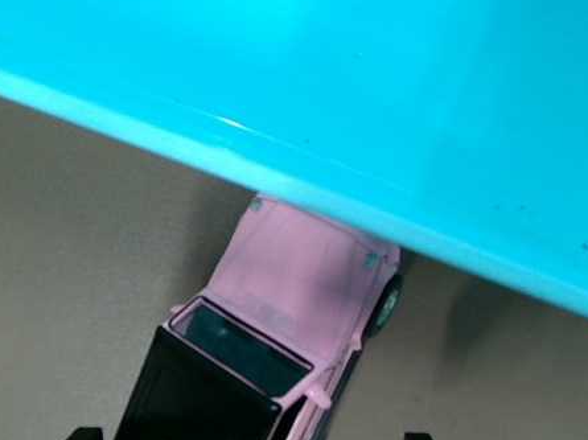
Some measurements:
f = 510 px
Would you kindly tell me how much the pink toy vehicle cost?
I'm sorry, but I can't tell the price of the toy vehicle from the photo.

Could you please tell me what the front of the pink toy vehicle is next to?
The front of the pink toy vehicle is next to the edge of a bright turquoise object that looks like plastic.

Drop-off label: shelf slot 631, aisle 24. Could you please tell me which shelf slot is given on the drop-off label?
The label gives shelf slot 631.

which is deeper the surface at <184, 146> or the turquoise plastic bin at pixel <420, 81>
the turquoise plastic bin at pixel <420, 81>

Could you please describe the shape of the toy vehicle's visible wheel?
The visible wheel is round.

